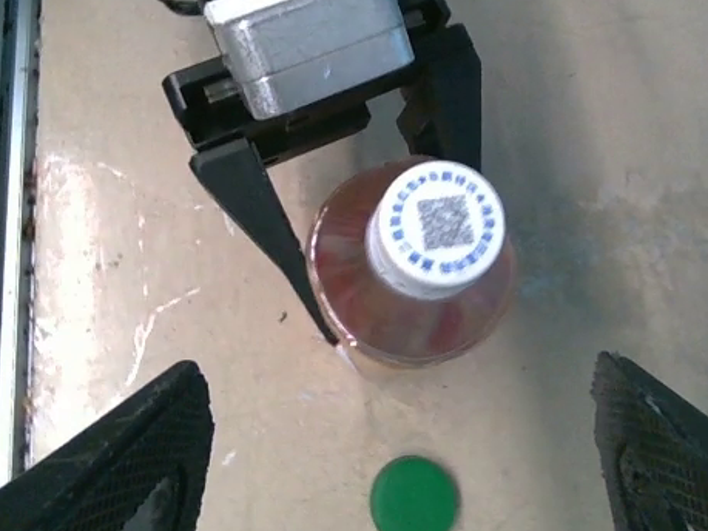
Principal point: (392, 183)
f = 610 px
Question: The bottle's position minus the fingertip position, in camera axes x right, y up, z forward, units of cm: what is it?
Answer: (0.3, 1.7, 3.9)

